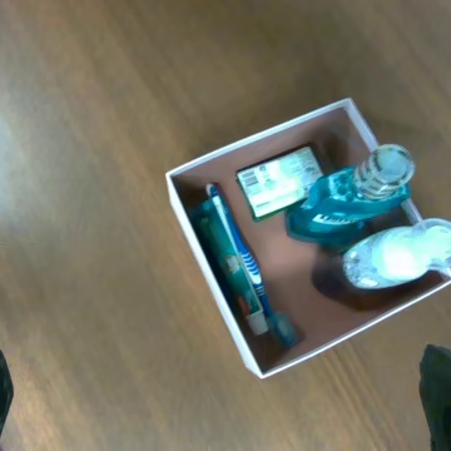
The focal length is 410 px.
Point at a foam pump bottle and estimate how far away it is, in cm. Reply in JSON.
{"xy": [405, 251], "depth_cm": 30.7}
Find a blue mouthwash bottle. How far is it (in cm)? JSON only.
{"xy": [355, 194], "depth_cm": 31.3}
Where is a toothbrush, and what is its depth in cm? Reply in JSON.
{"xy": [277, 318], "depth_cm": 41.6}
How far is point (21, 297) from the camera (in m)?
0.422
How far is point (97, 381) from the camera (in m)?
0.405
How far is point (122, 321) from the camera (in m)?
0.420
